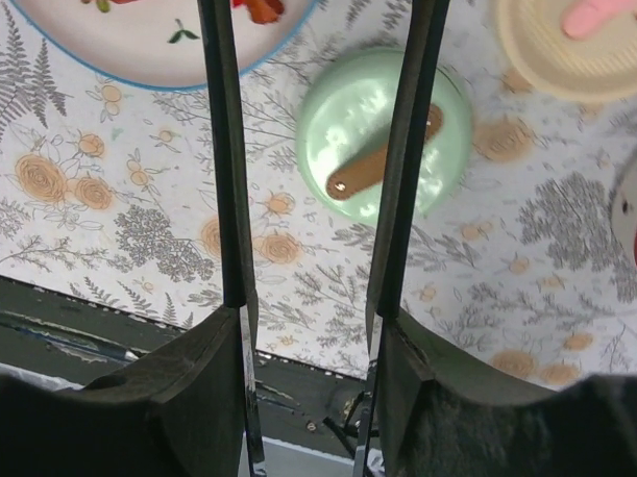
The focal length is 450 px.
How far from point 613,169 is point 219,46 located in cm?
27.6

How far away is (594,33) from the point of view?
228 millimetres

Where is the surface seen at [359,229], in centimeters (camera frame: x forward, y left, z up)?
(32.8, -2.9, 0.6)

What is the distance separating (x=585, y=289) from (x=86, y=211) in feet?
1.255

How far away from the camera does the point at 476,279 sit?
33.9 cm

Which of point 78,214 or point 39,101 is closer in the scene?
point 39,101

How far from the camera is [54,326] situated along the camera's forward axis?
16.74 inches

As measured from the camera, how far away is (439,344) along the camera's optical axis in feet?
0.307

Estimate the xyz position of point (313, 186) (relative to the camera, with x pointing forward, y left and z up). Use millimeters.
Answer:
(289, 3, 33)

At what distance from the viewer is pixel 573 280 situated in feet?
1.080

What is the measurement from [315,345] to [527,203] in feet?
0.678

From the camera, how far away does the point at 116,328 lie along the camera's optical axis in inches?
16.30

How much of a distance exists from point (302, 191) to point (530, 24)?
16.6 cm

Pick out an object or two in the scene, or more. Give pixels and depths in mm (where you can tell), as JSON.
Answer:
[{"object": "green lid", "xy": [383, 134]}, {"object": "white plate", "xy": [160, 58], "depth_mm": 268}]

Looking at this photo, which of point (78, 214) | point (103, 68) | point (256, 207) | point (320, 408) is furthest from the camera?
point (320, 408)

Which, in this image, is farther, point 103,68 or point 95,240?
point 95,240

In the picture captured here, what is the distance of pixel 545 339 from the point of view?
0.362 metres

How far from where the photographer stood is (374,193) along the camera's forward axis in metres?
0.282
